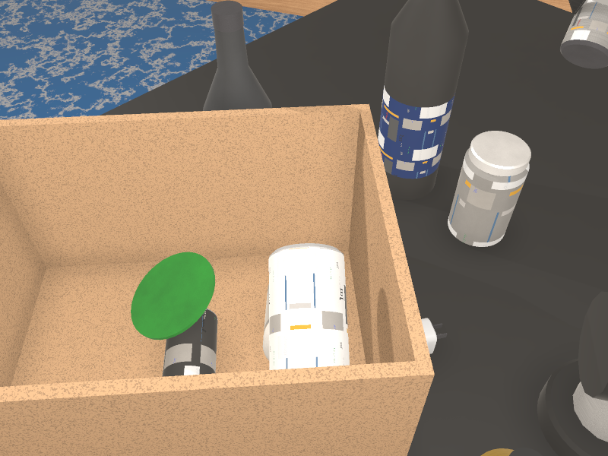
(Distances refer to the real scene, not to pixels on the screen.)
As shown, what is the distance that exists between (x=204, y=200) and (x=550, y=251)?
17.34 inches

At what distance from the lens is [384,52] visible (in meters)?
1.056

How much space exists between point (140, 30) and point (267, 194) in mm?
2533

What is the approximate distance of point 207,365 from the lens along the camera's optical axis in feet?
1.872

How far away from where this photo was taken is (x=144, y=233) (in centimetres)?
67.8

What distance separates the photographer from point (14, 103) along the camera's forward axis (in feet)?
8.004

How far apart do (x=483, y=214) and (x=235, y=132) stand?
31.5 centimetres

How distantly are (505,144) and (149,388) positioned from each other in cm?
48.6

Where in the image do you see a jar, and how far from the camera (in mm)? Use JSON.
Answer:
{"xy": [489, 188], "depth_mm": 655}

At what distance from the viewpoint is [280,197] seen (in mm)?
650

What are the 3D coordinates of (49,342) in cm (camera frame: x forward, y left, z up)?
(64.0, 28.6, -12.8)

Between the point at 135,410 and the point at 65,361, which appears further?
the point at 65,361

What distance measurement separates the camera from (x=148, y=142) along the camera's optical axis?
1.900 feet

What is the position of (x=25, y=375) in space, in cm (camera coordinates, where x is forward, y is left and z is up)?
(61.3, 29.9, -15.8)

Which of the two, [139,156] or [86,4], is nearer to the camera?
[139,156]

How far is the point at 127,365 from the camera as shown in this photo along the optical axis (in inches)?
24.39

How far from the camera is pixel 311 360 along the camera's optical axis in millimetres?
440

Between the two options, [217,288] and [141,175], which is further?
[217,288]

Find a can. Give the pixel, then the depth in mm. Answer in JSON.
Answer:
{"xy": [307, 307], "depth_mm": 453}
